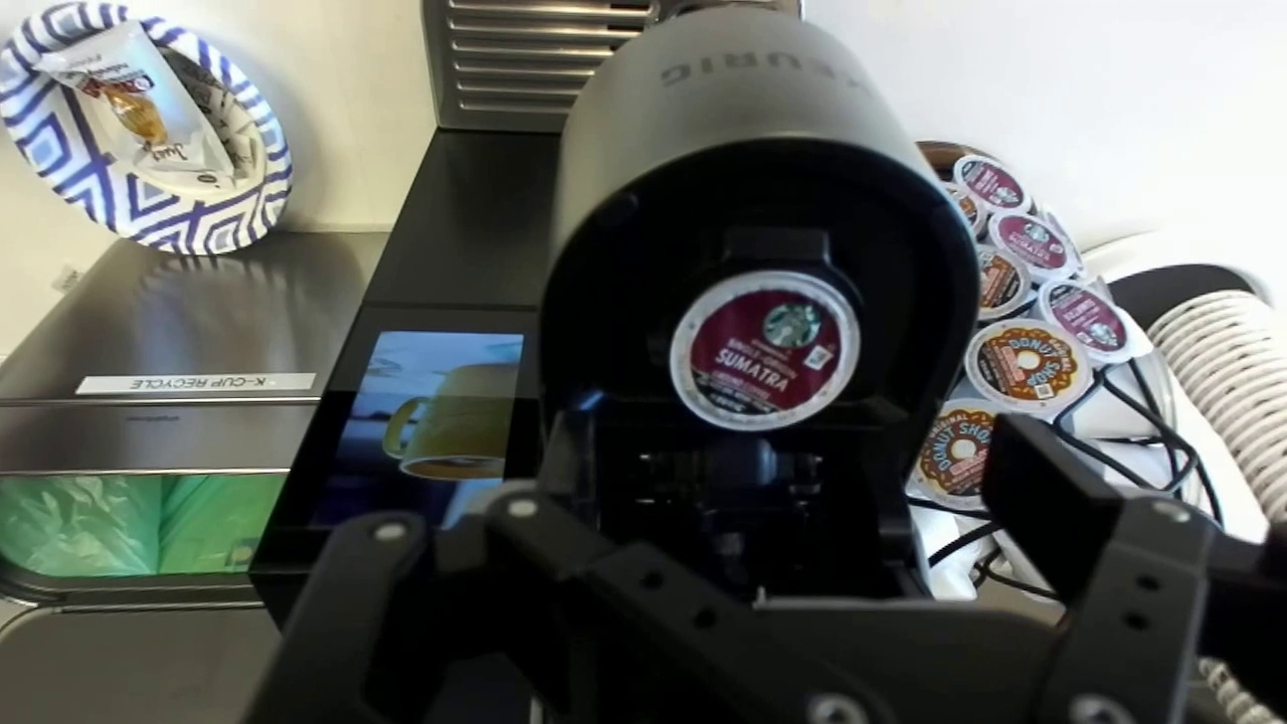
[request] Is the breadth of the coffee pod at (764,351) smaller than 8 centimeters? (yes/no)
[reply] yes
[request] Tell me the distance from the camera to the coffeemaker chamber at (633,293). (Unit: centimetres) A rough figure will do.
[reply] Approximately 19 centimeters.
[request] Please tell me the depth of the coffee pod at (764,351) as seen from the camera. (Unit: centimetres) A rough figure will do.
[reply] Maybe 20 centimeters.
